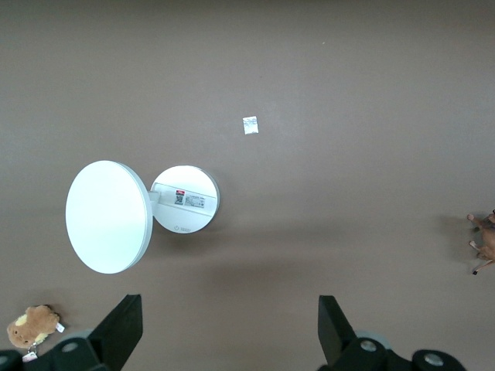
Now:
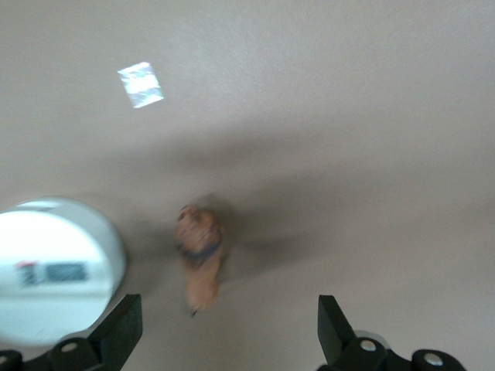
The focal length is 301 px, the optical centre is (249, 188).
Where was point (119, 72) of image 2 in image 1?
[242, 118]
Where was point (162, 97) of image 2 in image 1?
[257, 132]
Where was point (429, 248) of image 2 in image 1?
[379, 237]
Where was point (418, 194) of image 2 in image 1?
[375, 204]
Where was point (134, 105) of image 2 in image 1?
[245, 133]
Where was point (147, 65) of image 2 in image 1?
[255, 117]
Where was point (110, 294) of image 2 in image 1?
[212, 216]
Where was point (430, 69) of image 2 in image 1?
[384, 142]
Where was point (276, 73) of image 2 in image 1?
[311, 131]
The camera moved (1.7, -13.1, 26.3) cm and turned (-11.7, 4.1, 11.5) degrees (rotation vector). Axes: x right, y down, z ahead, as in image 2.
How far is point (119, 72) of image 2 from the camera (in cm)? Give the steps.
Match in image 1: (242, 118)
Lens distortion: small
Without the rotation = (242, 118) rotated by (11.7, -4.1, -11.5) degrees = (198, 54)
Shift in x = 198 − 119 = 79 px
Pixels from centre = 198 − 249 = -51 px
Depth = (focal length × move right − pixels from centre × move ahead) / shift = (301 × 1.7 − (-51) × 26.3) / 79 = (511.7 − (-1341.3)) / 79 = 1853 / 79 = 23.5 cm
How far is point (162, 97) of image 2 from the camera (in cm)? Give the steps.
Match in image 1: (257, 132)
Lens distortion: small
Without the rotation = (257, 132) rotated by (11.7, -4.1, -11.5) degrees = (217, 67)
Shift in x = 217 − 162 = 55 px
Pixels from centre = 217 − 249 = -32 px
Depth = (focal length × move right − pixels from centre × move ahead) / shift = (301 × 1.7 − (-32) × 26.3) / 55 = (511.7 − (-841.6)) / 55 = 1353.3 / 55 = 24.6 cm
